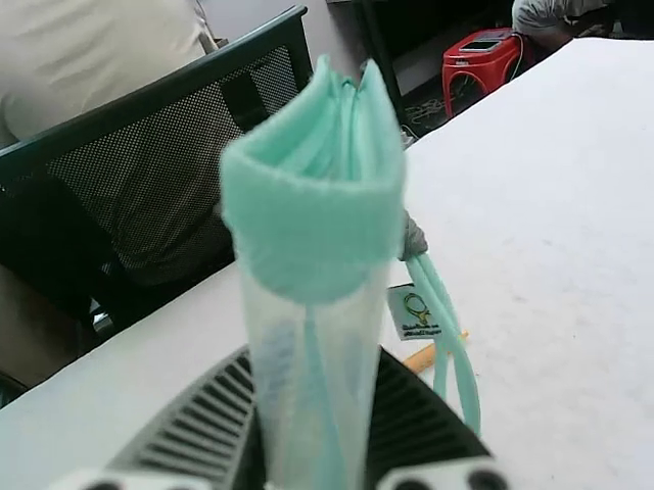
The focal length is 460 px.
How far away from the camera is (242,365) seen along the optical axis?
0.107 meters

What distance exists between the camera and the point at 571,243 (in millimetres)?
390

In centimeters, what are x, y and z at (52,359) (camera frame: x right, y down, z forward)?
(-70.0, 28.9, 117.6)

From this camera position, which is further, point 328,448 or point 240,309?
point 240,309

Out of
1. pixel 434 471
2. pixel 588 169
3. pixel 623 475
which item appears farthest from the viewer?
pixel 588 169

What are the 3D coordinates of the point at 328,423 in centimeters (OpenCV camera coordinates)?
(0.0, 3.5, 9.0)

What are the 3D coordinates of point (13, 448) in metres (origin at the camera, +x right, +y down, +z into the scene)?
(-0.300, 0.193, 0.437)

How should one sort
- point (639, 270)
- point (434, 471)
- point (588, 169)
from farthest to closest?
point (588, 169) > point (639, 270) > point (434, 471)

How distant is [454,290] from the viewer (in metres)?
0.396

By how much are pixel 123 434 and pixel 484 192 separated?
41.9cm

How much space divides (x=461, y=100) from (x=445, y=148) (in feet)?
4.750

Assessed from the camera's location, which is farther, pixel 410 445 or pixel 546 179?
pixel 546 179

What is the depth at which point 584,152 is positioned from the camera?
1.588ft

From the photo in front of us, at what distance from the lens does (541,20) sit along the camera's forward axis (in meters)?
1.577

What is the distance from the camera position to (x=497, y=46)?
164.6 centimetres

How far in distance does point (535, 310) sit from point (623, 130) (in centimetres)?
27.0

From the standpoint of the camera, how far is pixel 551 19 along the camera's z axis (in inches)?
61.36

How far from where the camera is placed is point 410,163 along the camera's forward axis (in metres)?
0.591

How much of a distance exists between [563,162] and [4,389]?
1164 mm

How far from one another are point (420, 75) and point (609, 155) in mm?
1973

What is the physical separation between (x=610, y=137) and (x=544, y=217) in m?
0.146

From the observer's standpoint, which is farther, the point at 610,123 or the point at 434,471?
the point at 610,123

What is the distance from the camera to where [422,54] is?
7.312ft
